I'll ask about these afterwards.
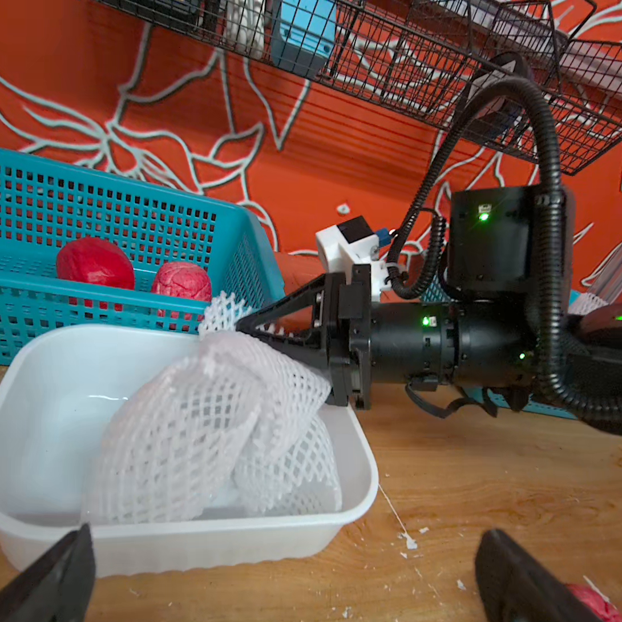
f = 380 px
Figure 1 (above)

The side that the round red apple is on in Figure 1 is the left.
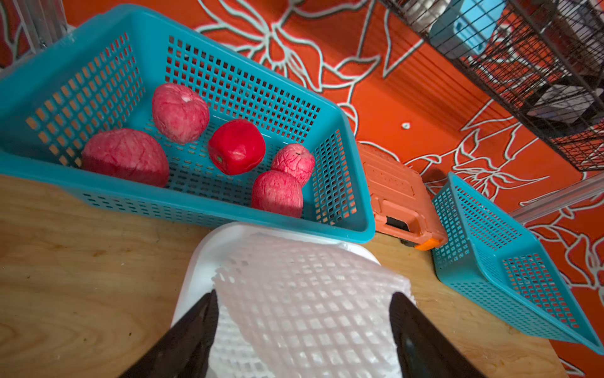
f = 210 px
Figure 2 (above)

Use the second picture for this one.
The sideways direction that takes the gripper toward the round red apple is left.
